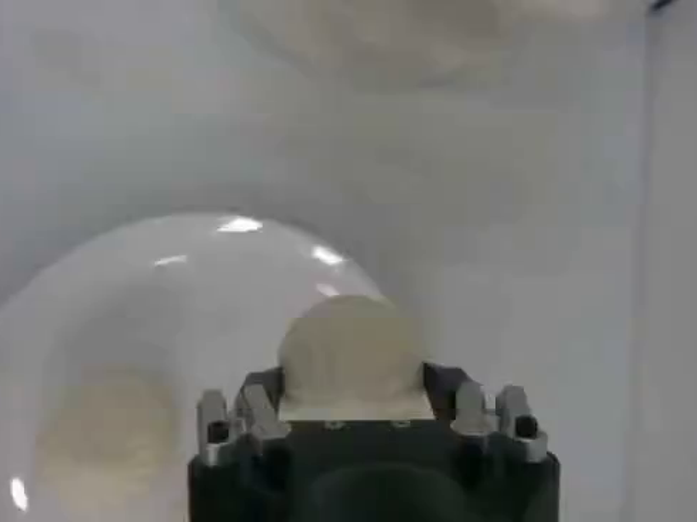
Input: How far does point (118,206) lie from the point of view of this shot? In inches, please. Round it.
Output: The camera is 12in from point (118,206).
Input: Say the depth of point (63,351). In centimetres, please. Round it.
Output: Estimated at 28cm.
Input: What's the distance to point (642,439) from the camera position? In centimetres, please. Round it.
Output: About 42cm.
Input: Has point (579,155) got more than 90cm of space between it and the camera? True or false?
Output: false
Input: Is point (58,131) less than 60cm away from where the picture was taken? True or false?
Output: true
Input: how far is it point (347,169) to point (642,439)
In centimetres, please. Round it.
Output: They're about 36cm apart.
